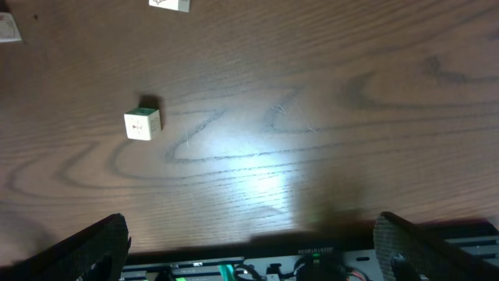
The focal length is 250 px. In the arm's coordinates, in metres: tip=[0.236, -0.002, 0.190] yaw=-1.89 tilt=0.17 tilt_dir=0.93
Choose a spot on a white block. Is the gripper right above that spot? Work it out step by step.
White block: pixel (143, 121)
Going straight down, the gripper lands at: (277, 104)
Error right in the picture ≈ -0.150 m
Error up in the picture ≈ -0.020 m
Picture right, in the arm's axes = (cos(yaw), sin(yaw)) = (cos(-1.89), sin(-1.89)) = (-0.314, -0.949)
Picture up, in the arm's axes = (-sin(yaw), cos(yaw)) = (0.949, -0.314)
Move = error right * picture right + error up * picture up = -0.150 * (-0.314, -0.949) + (-0.020) * (0.949, -0.314) = (0.028, 0.149) m
Target = tip + move = (0.236, -0.002) + (0.028, 0.149) = (0.264, 0.147) m
Distance to move = sqrt(0.028^2 + 0.149^2) = 0.152 m
Lined up (within 0.02 m)? 0.152 >= 0.02, so no
